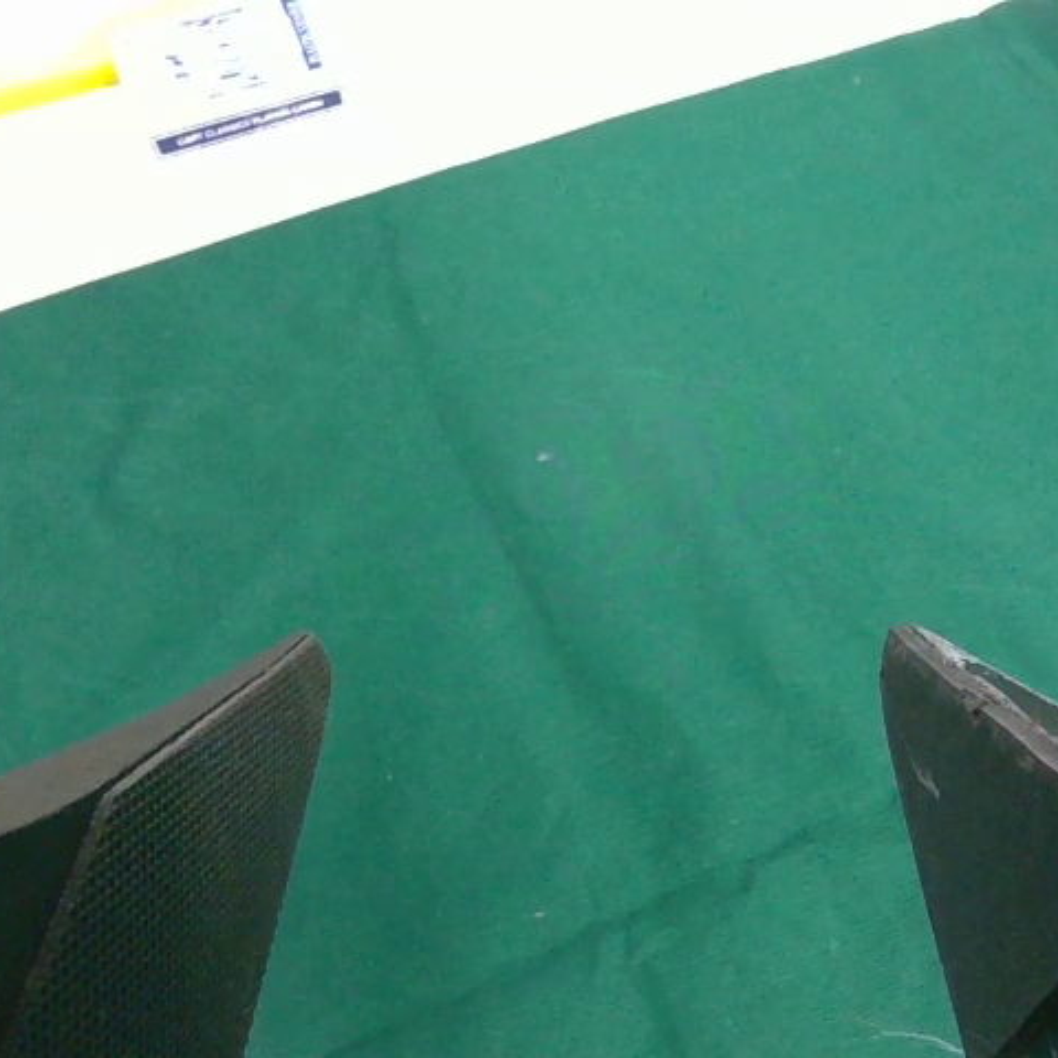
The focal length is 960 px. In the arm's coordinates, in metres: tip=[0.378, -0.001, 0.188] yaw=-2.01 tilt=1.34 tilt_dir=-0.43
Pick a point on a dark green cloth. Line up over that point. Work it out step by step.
Dark green cloth: pixel (858, 351)
Spot straight below the gripper: (613, 832)
Gap right in the picture ≈ 0.097 m
Gap up in the picture ≈ 0.180 m
Picture right, in the arm's axes = (cos(yaw), sin(yaw)) = (cos(-2.01), sin(-2.01)) = (-0.425, -0.905)
Picture up, in the arm's axes = (-sin(yaw), cos(yaw)) = (0.905, -0.425)
Move = gap right × picture right + gap up × picture up = 0.097 × (-0.425, -0.905) + 0.180 × (0.905, -0.425) = (0.122, -0.164) m
Goal = tip + move = (0.378, -0.001) + (0.122, -0.164) = (0.500, -0.165) m
Distance to move = √(0.122² + (-0.164)²) = 0.204 m
Lined up to begin with (within 0.02 m)? 0.204 ≥ 0.02, so no
